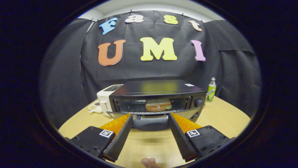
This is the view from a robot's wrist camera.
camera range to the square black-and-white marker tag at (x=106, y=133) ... 0.057 meters
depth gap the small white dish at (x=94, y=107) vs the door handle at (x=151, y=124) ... 0.242 meters
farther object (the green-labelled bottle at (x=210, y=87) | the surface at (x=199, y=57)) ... the surface at (x=199, y=57)
